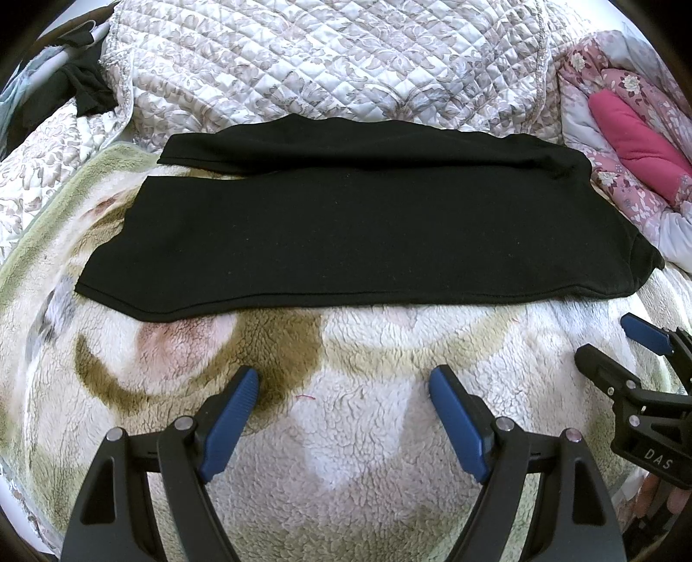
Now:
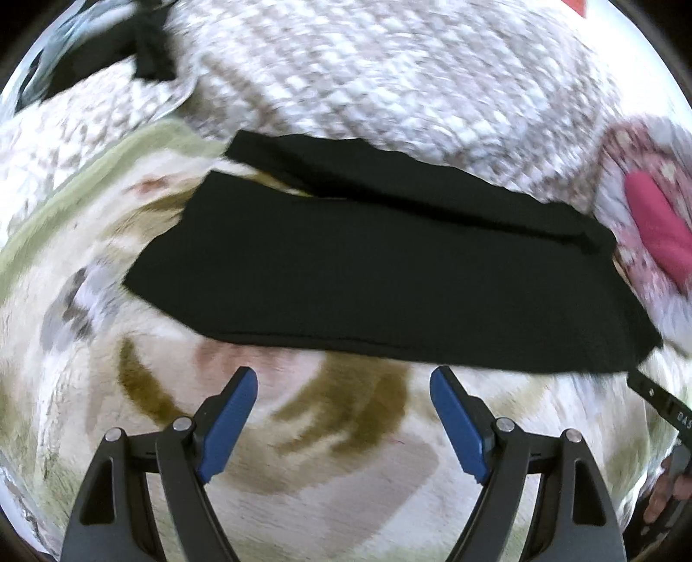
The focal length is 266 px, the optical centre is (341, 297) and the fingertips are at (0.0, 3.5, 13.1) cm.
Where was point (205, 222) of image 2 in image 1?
[146, 223]
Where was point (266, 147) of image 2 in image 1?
[195, 144]
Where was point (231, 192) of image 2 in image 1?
[167, 191]
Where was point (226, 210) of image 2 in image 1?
[161, 208]
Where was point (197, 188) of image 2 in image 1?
[136, 195]
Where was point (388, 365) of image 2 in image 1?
[296, 317]
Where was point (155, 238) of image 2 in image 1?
[99, 247]
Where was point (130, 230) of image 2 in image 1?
[84, 247]
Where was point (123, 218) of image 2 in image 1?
[79, 239]
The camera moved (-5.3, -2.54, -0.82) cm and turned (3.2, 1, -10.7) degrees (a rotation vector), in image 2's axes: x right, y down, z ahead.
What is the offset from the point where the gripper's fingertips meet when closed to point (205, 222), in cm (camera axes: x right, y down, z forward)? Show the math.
Match in image 1: (146, 223)
Lens distortion: too large to triangulate
Depth by eye ≈ 18.6 cm
Right of the camera ≈ -10.9 cm
Down from the camera ≈ -6.0 cm
Offset = (right, down, depth) - fingertips = (-10.9, -6.0, 18.6) - (0.0, 3.5, 13.1) = (-10.9, -9.5, 5.5) cm
If I closed now, would that point be between the fingertips? no
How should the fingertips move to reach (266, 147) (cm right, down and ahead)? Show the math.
Match in image 1: (195, 144)
Lens distortion: too large to triangulate
Depth by eye ≈ 23.9 cm
Right of the camera ≈ -7.9 cm
Down from the camera ≈ -15.8 cm
Offset = (right, down, depth) - fingertips = (-7.9, -15.8, 23.9) - (0.0, 3.5, 13.1) = (-7.9, -19.3, 10.8) cm
If I closed now, would that point be between the fingertips? no
